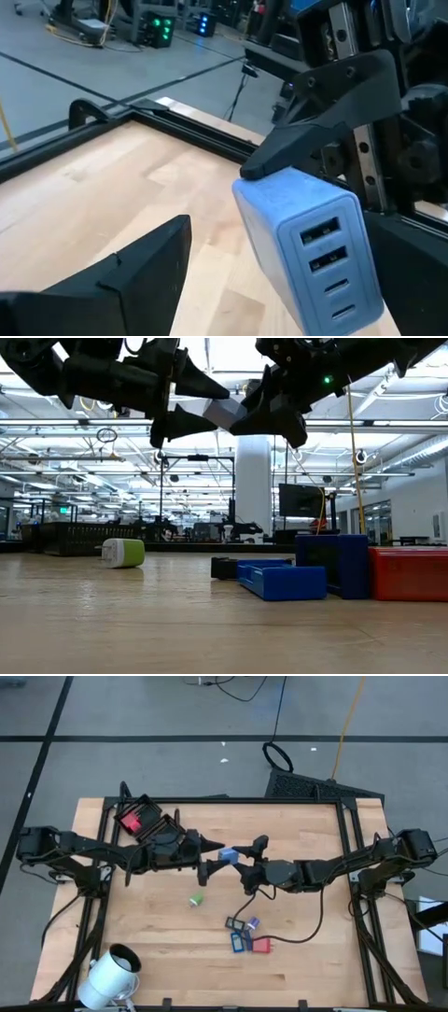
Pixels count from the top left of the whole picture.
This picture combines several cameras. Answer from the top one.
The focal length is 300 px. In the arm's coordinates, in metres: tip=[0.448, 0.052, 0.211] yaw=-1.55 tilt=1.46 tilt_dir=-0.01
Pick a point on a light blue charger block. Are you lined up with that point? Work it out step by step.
Light blue charger block: at (313, 247)
Where the gripper would land if it went straight down: (273, 223)
Error right in the image ≈ 0.006 m
Error up in the image ≈ -0.023 m
Image right, in the arm's axes = (cos(yaw), sin(yaw)) = (cos(-1.55), sin(-1.55)) = (0.021, -1.000)
Image up, in the arm's axes = (-sin(yaw), cos(yaw)) = (1.000, 0.021)
Move = error right · image right + error up · image up = 0.006 · (0.021, -1.000) + (-0.023) · (1.000, 0.021) = (-0.023, -0.006) m
New position = tip + move = (0.448, 0.052) + (-0.023, -0.006) = (0.425, 0.046) m
Distance to move = √((-0.023)² + (-0.006)²) = 0.024 m
Lined up (within 0.02 m)? 0.024 ≥ 0.02, so no
